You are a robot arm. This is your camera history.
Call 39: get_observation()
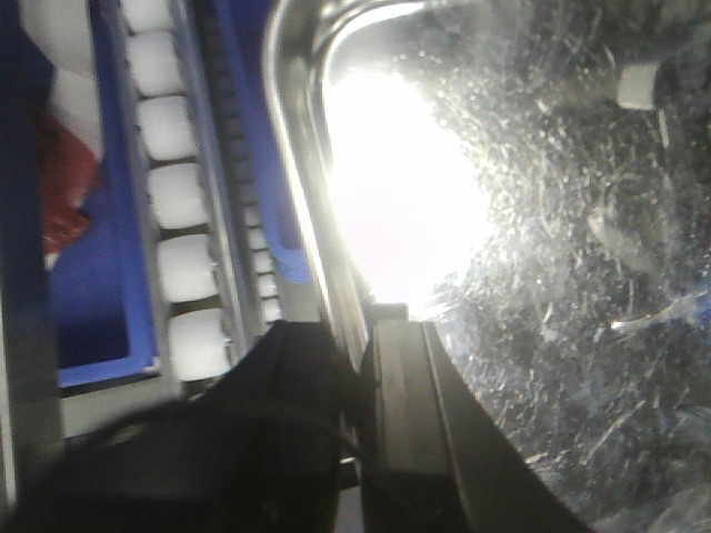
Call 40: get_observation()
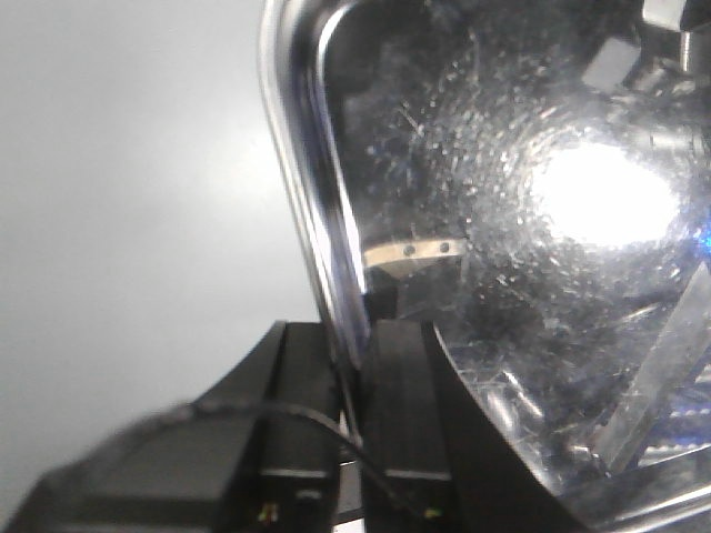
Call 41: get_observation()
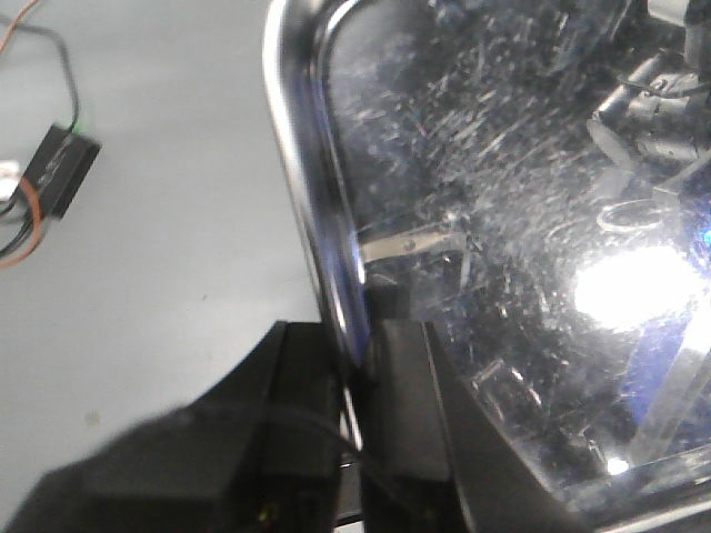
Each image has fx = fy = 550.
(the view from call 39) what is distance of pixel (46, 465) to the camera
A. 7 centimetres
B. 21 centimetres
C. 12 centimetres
B. 21 centimetres
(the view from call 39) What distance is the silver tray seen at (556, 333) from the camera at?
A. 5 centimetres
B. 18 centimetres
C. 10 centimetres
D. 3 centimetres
B. 18 centimetres
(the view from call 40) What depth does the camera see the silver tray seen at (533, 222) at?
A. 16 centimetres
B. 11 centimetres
A. 16 centimetres
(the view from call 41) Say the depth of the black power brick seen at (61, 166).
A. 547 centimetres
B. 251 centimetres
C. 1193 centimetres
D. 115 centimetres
D. 115 centimetres
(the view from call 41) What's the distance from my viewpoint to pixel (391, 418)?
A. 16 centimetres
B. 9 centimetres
B. 9 centimetres
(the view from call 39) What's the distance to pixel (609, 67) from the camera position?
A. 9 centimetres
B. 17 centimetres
B. 17 centimetres
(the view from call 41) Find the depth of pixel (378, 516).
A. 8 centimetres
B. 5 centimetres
A. 8 centimetres
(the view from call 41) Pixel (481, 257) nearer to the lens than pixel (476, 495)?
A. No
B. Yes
A. No
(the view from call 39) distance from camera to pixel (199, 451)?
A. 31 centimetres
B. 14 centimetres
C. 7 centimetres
C. 7 centimetres
